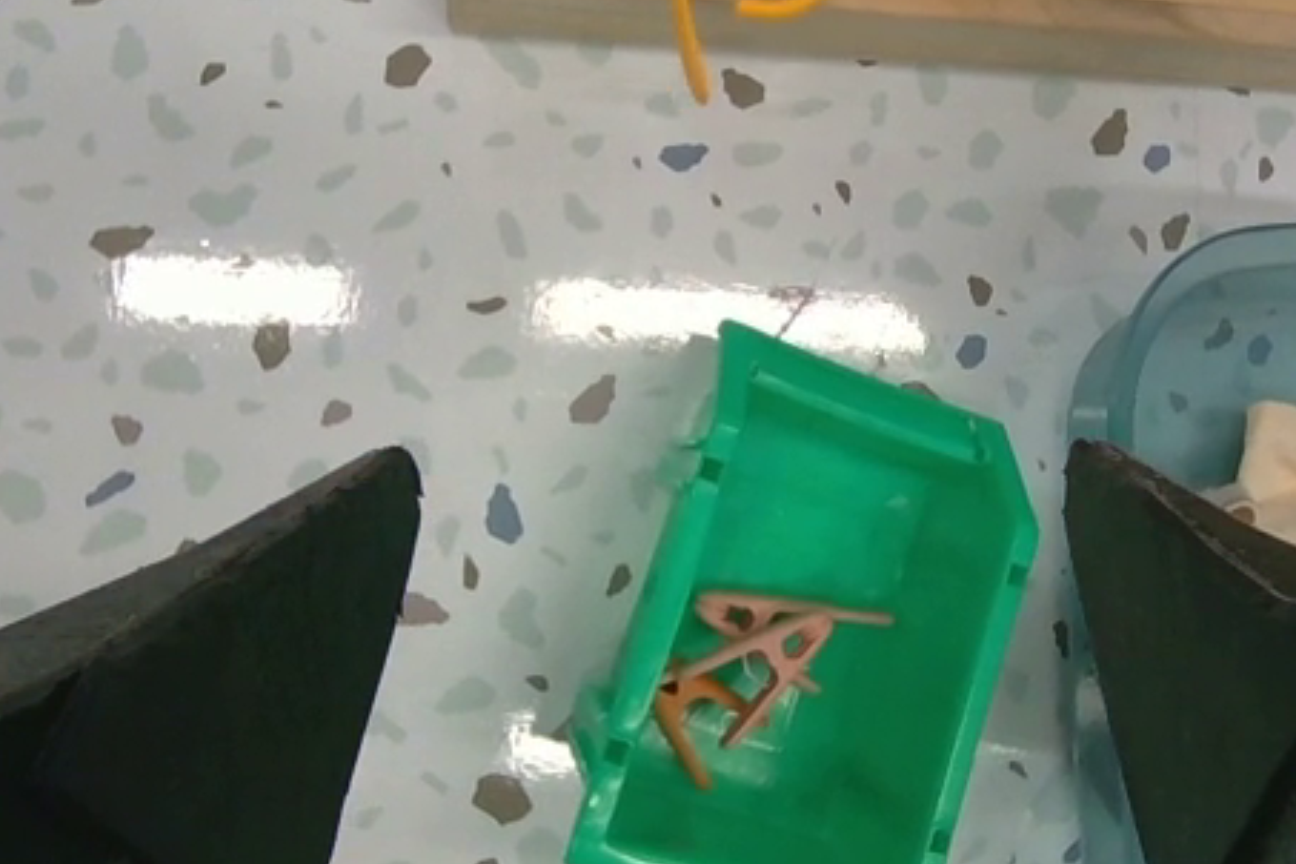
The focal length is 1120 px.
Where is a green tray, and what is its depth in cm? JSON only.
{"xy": [848, 490], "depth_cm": 44.5}
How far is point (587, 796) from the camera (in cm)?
33.2
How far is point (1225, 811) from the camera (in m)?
0.096
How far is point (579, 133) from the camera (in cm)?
43.8
